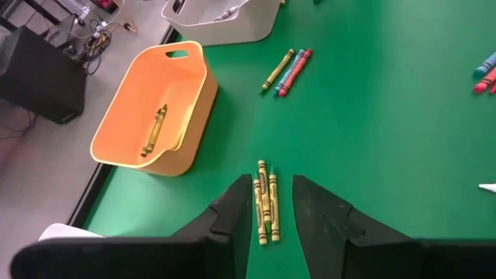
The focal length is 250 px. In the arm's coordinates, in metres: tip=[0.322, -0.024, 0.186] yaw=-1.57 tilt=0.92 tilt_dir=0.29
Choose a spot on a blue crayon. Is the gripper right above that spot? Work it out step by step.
Blue crayon: at (481, 70)
Spot straight below the gripper: (323, 243)
Error right in the image: about 0.193 m
Error up in the image: about 0.163 m
Image right, in the arm's axes = (cos(yaw), sin(yaw)) = (cos(-1.57), sin(-1.57)) = (0.001, -1.000)
Image up, in the arm's axes = (-sin(yaw), cos(yaw)) = (1.000, 0.001)
Move = error right * image right + error up * image up = 0.193 * (0.001, -1.000) + 0.163 * (1.000, 0.001) = (0.163, -0.193) m
New position = tip + move = (0.322, -0.024) + (0.163, -0.193) = (0.485, -0.217) m
Length of the move = sqrt(0.163^2 + (-0.193)^2) = 0.253 m
Lined up (within 0.02 m)? 0.253 >= 0.02, so no
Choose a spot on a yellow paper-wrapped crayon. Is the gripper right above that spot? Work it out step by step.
Yellow paper-wrapped crayon: at (262, 170)
Spot straight below the gripper: (323, 243)
Error right in the image: about -0.063 m
Error up in the image: about 0.090 m
Image right, in the arm's axes = (cos(yaw), sin(yaw)) = (cos(-1.57), sin(-1.57)) = (0.001, -1.000)
Image up, in the arm's axes = (-sin(yaw), cos(yaw)) = (1.000, 0.001)
Move = error right * image right + error up * image up = -0.063 * (0.001, -1.000) + 0.090 * (1.000, 0.001) = (0.090, 0.063) m
New position = tip + move = (0.322, -0.024) + (0.090, 0.063) = (0.412, 0.039) m
Length of the move = sqrt(0.090^2 + 0.063^2) = 0.110 m
Lined up (within 0.02 m)? 0.110 >= 0.02, so no
